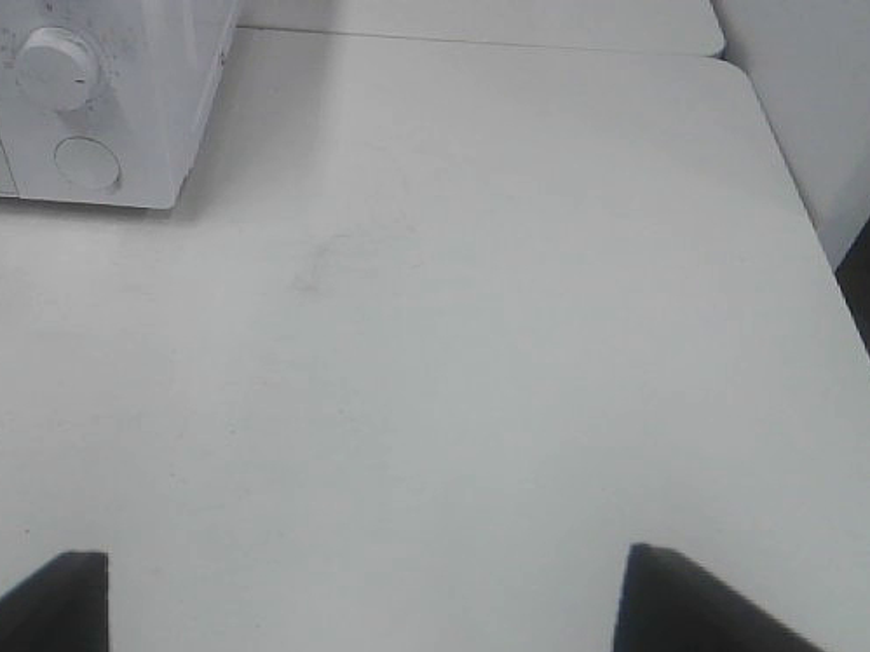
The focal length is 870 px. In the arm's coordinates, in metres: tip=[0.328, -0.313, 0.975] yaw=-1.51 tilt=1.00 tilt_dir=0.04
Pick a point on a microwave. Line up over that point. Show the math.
Microwave: pixel (121, 72)
Going straight down, the gripper lands: below the picture
Error right in the picture ≈ -0.113 m
Error up in the picture ≈ 0.351 m
Picture right, in the arm's axes = (cos(yaw), sin(yaw)) = (cos(-1.51), sin(-1.51)) = (0.061, -0.998)
Picture up, in the arm's axes = (-sin(yaw), cos(yaw)) = (0.998, 0.061)
Move = error right * picture right + error up * picture up = -0.113 * (0.061, -0.998) + 0.351 * (0.998, 0.061) = (0.343, 0.134) m
Goal = tip + move = (0.328, -0.313) + (0.343, 0.134) = (0.671, -0.179) m
Length of the move = sqrt(0.343^2 + 0.134^2) = 0.368 m
Lined up before moving (within 0.02 m)? 0.368 >= 0.02, so no
